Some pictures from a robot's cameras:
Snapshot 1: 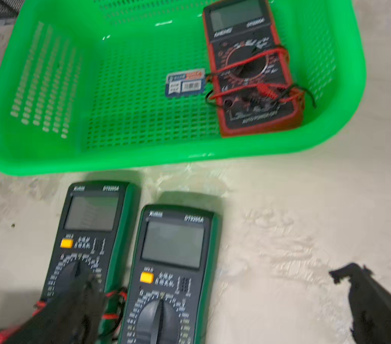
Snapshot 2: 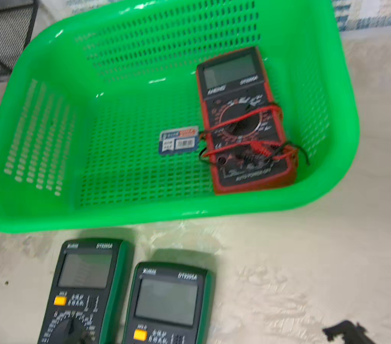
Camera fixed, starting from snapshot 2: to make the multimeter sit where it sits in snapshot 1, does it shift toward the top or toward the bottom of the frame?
toward the top

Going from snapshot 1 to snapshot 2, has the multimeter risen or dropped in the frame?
dropped

